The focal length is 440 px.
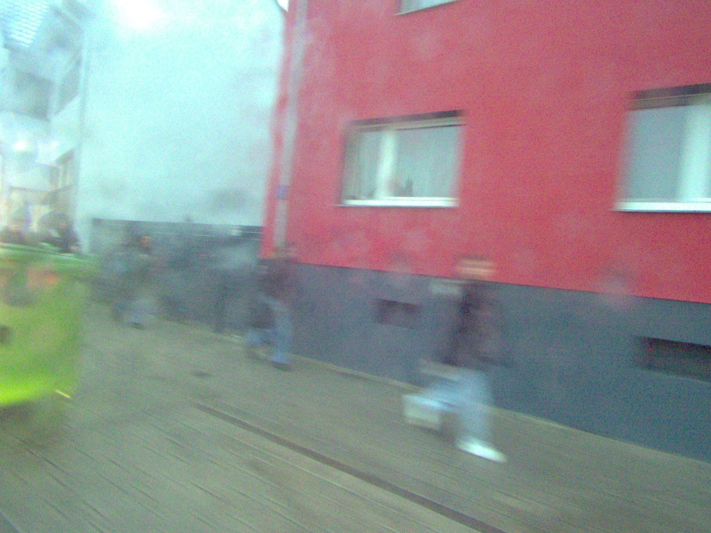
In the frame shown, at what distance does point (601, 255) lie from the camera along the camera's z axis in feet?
15.4

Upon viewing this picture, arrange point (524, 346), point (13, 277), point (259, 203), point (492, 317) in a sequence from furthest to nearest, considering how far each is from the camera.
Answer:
point (259, 203) → point (524, 346) → point (492, 317) → point (13, 277)

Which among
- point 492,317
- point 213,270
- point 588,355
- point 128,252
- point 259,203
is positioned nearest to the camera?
point 492,317

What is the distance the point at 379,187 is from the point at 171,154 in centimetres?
738

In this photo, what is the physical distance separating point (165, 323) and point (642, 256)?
7447 millimetres

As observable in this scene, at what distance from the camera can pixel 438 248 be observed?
18.5 feet

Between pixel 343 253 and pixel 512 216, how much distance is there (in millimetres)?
2366

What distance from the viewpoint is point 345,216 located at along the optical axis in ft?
21.1

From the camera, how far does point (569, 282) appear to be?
15.8 ft

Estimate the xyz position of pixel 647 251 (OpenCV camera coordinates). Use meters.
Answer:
(2.95, -0.14, 4.49)

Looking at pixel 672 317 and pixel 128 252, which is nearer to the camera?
pixel 672 317

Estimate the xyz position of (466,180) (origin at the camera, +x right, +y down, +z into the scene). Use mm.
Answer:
(1375, -1017, 5497)

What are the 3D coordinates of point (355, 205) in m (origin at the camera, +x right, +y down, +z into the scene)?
(0.00, -0.87, 6.53)

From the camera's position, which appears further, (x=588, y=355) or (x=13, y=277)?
(x=588, y=355)

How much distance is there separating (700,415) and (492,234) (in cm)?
262

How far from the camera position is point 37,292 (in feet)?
10.3

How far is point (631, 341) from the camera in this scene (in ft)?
14.7

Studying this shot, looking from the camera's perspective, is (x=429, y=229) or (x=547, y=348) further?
(x=429, y=229)

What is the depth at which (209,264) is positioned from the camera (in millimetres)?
8044

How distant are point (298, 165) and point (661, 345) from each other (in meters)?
5.20

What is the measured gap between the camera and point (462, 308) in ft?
12.4

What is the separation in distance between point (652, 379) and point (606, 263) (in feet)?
3.87

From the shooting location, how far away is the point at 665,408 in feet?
14.2
